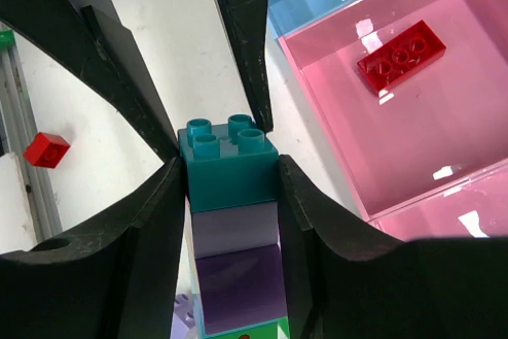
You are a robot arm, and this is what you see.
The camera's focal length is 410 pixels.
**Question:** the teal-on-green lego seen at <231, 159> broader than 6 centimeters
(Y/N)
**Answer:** N

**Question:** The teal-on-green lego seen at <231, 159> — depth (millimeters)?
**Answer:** 136 millimeters

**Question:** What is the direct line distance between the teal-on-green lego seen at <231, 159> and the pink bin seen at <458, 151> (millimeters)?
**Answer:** 257 millimeters

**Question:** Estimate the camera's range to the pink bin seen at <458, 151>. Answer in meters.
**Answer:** 0.324 meters

